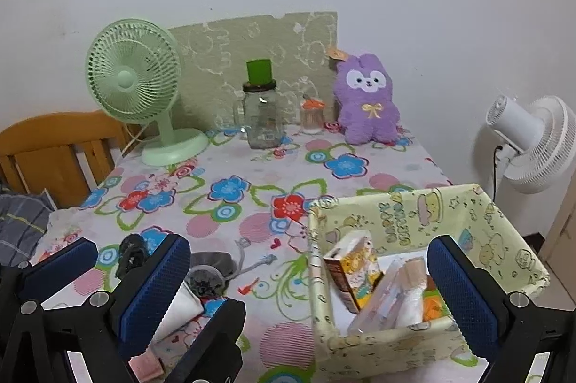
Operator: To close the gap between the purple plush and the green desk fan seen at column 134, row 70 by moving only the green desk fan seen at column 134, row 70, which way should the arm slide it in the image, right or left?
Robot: right
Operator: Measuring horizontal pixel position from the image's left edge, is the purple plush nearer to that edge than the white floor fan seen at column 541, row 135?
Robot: yes
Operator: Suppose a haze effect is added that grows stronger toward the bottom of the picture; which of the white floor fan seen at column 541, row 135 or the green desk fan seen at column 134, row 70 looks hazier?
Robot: the white floor fan
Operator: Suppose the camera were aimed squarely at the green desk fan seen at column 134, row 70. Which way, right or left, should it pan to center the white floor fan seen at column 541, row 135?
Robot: right
